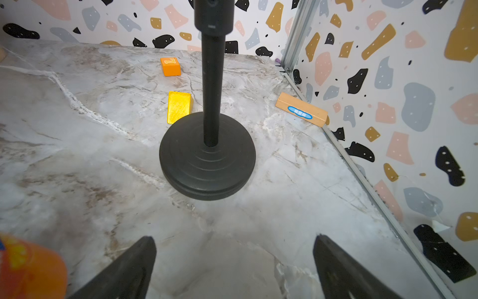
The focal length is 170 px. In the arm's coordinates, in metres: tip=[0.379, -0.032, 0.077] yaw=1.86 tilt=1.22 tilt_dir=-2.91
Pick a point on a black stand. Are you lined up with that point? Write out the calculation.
Black stand: pixel (206, 148)
Going straight down, the gripper lands at: (226, 268)
Error right in the image ≈ -0.029 m
Error up in the image ≈ 0.099 m
Image right, in the arm's axes = (cos(yaw), sin(yaw)) = (cos(1.86), sin(1.86)) = (-0.285, 0.958)
Image up, in the arm's axes = (-sin(yaw), cos(yaw)) = (-0.958, -0.285)
Move = error right * image right + error up * image up = -0.029 * (-0.285, 0.958) + 0.099 * (-0.958, -0.285) = (-0.087, -0.056) m
Goal = tip + move = (0.379, -0.032) + (-0.087, -0.056) = (0.292, -0.088) m
Distance to move = sqrt((-0.087)^2 + (-0.056)^2) = 0.103 m
Lined up (within 0.02 m)? 0.103 >= 0.02, so no
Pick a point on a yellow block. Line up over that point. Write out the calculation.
Yellow block: pixel (180, 101)
Going straight down, the gripper lands at: (226, 268)
Error right in the image ≈ -0.075 m
Error up in the image ≈ 0.173 m
Image right, in the arm's axes = (cos(yaw), sin(yaw)) = (cos(1.86), sin(1.86)) = (-0.285, 0.958)
Image up, in the arm's axes = (-sin(yaw), cos(yaw)) = (-0.958, -0.285)
Move = error right * image right + error up * image up = -0.075 * (-0.285, 0.958) + 0.173 * (-0.958, -0.285) = (-0.144, -0.121) m
Goal = tip + move = (0.379, -0.032) + (-0.144, -0.121) = (0.235, -0.153) m
Distance to move = sqrt((-0.144)^2 + (-0.121)^2) = 0.188 m
Already lined up (within 0.02 m)? 0.188 >= 0.02, so no
